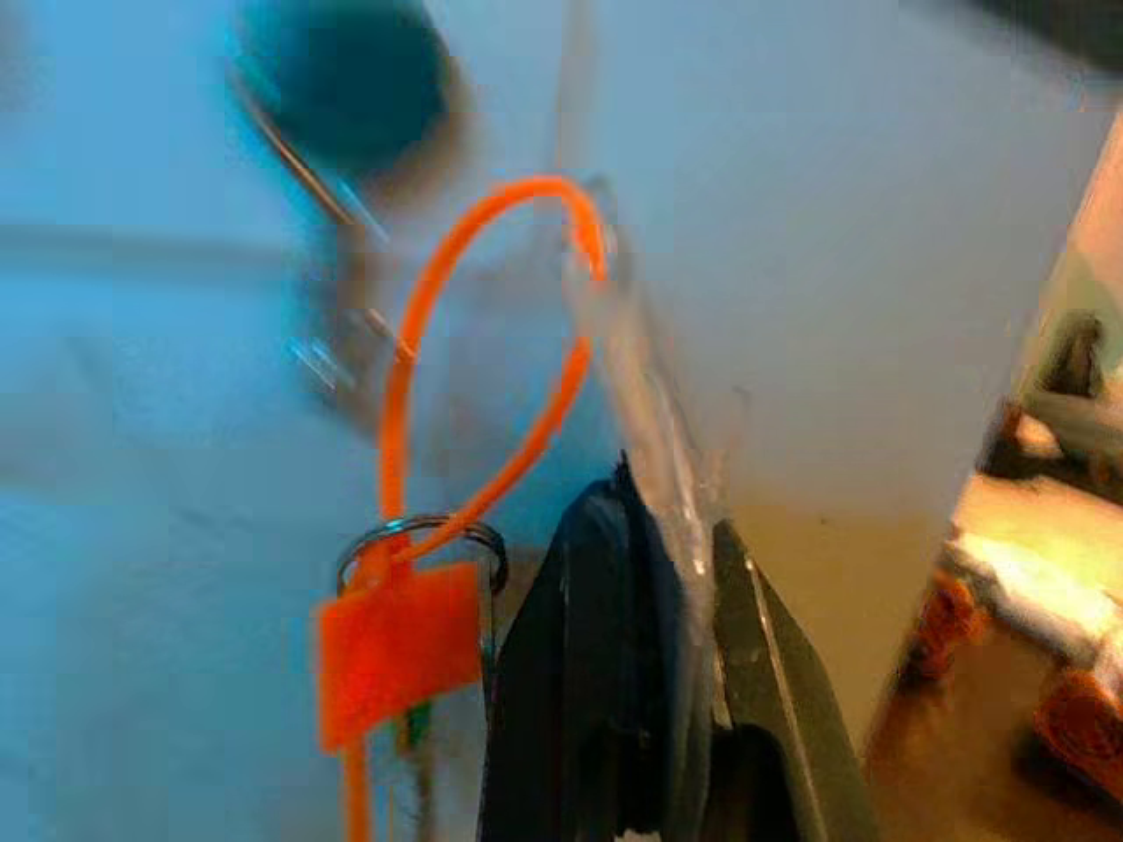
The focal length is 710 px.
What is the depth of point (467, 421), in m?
0.10
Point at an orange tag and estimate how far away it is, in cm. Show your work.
Location: (399, 639)
Edges: (319, 683), (478, 604)
Span in pixels = sqrt((478 - 319)**2 + (683 - 604)**2) = 178 px
Real span ~ 2.2 cm
Depth = focal length * real span / span in pixels = 710 * 2.2 / 178 = 8.8 cm
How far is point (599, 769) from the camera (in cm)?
6.6
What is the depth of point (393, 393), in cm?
9.5
